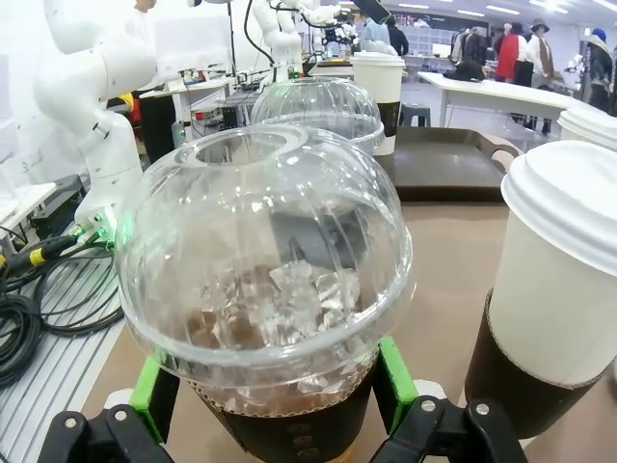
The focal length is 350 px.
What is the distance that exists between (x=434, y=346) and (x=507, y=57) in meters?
6.120

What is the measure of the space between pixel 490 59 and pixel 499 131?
7.058 ft

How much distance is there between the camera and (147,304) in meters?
0.091

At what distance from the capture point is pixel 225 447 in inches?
7.28

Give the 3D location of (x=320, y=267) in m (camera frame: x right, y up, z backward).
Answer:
(0.003, -0.008, -0.096)

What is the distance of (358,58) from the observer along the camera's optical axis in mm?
494

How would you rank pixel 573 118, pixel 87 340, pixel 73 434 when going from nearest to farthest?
pixel 73 434, pixel 573 118, pixel 87 340

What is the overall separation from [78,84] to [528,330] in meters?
0.658

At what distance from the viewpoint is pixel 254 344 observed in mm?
91

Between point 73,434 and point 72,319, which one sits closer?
point 73,434

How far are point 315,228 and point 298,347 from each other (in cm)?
3.3

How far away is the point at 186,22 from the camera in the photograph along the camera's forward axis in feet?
6.020

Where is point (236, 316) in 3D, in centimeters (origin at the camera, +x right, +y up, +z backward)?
(-2.0, -2.1, -9.1)

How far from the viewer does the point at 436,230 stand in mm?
384

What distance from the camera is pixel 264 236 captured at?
94 mm

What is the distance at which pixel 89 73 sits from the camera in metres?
0.466

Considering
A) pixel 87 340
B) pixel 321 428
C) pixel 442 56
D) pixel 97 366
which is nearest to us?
pixel 321 428

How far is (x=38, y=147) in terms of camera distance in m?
2.203

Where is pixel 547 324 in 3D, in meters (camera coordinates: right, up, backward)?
(0.088, -0.031, -0.106)

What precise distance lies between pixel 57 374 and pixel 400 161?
630 millimetres

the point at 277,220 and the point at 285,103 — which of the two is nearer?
the point at 277,220

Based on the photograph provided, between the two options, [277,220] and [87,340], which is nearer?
[277,220]

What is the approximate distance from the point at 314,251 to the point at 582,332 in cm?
10.1
